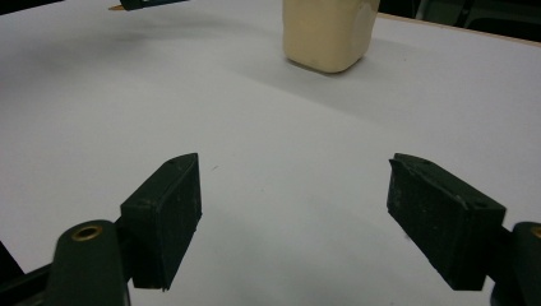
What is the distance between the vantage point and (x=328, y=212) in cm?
18.2

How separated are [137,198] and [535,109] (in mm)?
348

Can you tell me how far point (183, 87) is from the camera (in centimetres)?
29.5

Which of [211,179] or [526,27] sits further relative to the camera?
[526,27]

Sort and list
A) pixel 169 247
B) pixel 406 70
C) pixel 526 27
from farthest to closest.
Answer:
pixel 526 27, pixel 406 70, pixel 169 247

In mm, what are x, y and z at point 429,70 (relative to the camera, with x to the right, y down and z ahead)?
(183, -95, 315)

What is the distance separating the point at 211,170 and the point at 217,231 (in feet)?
0.173

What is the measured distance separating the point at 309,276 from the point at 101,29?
1.488ft

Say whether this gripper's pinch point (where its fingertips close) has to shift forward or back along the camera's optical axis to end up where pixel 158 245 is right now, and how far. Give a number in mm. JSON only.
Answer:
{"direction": "back", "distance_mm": 45}

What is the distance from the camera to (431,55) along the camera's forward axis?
1.121 feet

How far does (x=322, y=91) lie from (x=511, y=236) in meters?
0.236

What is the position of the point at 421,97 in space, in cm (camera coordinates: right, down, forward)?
(15.3, -5.6, 27.6)

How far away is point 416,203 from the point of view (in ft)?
0.280

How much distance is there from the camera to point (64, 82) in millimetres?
303

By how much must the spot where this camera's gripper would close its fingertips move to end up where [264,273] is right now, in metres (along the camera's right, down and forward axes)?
(-0.012, 0.059, 0.042)

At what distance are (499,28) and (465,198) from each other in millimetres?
1241

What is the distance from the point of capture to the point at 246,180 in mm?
202

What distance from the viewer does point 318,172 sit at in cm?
20.7

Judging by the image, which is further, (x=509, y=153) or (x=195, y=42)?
(x=195, y=42)

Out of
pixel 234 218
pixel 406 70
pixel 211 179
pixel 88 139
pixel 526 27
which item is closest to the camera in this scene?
pixel 234 218

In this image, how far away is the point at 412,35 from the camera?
1.265 feet

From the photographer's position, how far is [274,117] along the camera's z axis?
0.255 meters

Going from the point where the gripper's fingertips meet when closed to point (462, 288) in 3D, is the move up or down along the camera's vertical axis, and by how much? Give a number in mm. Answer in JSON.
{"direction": "down", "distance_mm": 28}

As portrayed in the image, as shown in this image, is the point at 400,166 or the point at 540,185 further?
the point at 540,185

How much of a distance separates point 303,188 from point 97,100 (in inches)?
8.99

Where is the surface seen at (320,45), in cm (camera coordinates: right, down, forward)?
(5.3, -11.1, 28.3)

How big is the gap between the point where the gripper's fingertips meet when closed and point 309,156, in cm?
11.0
